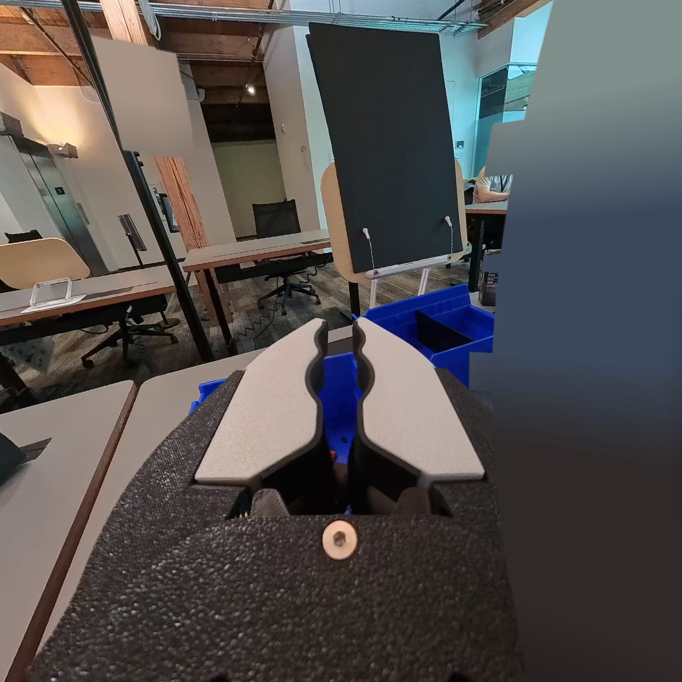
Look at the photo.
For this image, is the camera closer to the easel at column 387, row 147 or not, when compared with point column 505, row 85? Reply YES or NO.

YES

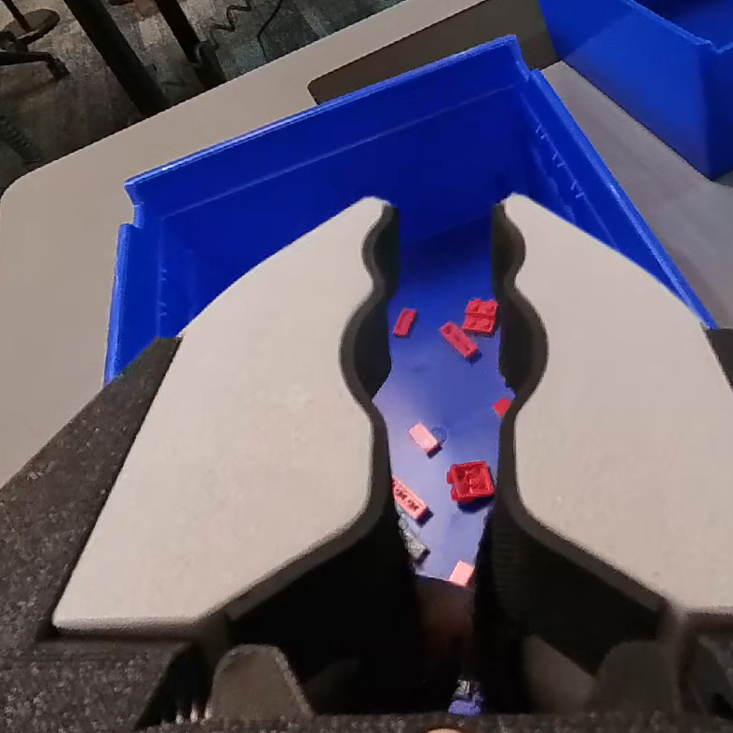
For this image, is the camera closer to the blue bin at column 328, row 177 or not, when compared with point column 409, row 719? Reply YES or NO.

NO

